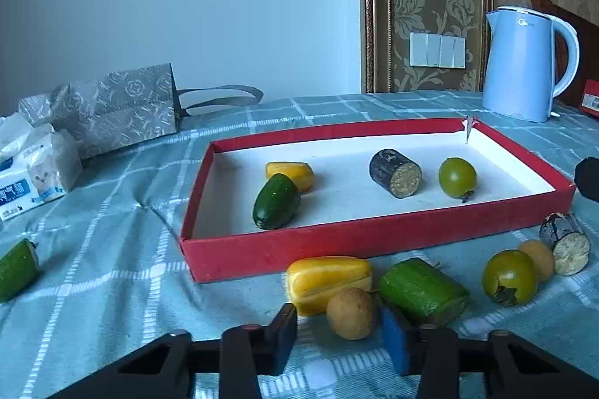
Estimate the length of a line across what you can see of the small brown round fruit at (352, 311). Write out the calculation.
True size ≈ 2.6 cm
Opposite edges: (352, 287), (352, 340)
Apparent size = 340 - 287 = 53 px
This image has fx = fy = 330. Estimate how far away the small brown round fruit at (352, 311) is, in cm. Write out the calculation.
Distance from the camera = focal length · true size / apparent size = 330 · 2.6 / 53 = 16.2 cm
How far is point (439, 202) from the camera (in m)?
0.277
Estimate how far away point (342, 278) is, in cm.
17.2
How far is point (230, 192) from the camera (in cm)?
29.2
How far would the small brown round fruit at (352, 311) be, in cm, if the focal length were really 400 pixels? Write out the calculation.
Distance from the camera = focal length · true size / apparent size = 400 · 2.6 / 53 = 19.6 cm
